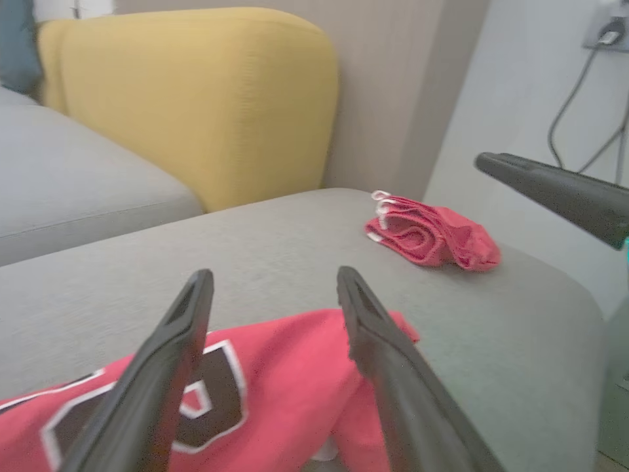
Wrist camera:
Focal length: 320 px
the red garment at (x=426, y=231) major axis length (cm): 17.4
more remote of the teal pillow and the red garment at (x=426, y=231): teal pillow
